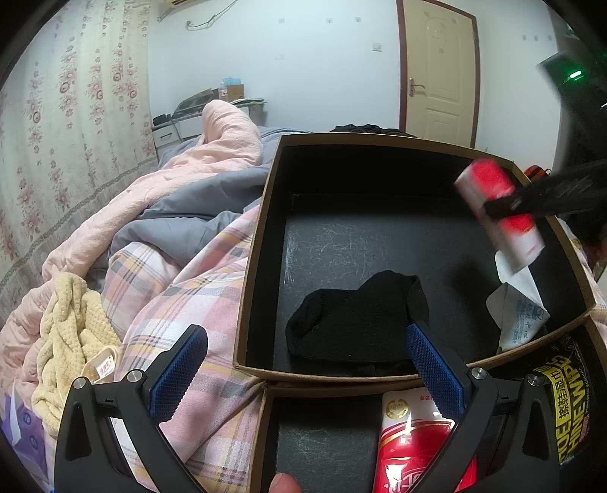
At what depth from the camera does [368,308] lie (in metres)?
0.181

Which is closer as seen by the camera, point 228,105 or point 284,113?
point 228,105

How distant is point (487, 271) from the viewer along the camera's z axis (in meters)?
0.206

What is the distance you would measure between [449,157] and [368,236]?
0.485ft

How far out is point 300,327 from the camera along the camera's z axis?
0.578ft

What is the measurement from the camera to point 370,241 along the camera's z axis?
0.785 ft

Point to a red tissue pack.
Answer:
(520,239)

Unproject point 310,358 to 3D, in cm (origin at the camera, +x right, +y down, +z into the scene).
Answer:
(0.3, 7.6, 16.4)

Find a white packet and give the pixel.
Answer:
[520,311]

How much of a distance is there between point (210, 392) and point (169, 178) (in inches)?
15.95

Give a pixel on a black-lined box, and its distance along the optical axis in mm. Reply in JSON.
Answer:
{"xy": [258, 235], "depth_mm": 162}

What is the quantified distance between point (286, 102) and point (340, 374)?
2242 millimetres

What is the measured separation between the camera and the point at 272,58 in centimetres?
151.9

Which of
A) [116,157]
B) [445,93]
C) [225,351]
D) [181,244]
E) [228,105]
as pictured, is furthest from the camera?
[445,93]

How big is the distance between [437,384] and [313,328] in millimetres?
114

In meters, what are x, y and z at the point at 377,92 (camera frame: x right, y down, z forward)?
(0.657, -1.522, 1.694)

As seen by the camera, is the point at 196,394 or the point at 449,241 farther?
the point at 449,241

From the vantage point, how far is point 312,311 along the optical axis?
0.179m

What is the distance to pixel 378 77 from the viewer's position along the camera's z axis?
1591mm

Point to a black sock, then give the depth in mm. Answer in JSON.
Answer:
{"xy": [353, 322], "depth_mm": 173}

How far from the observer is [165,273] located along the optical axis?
256 mm
